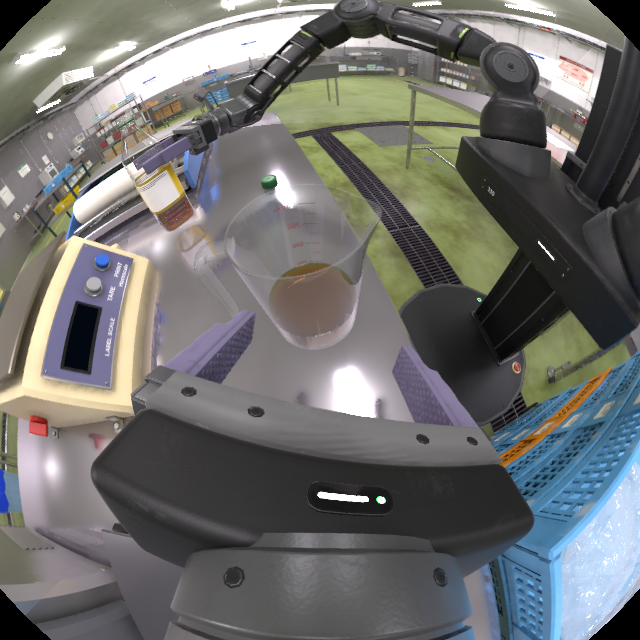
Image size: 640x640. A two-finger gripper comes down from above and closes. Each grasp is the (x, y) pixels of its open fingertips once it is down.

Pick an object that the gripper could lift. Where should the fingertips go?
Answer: [[256, 188], [282, 180]]

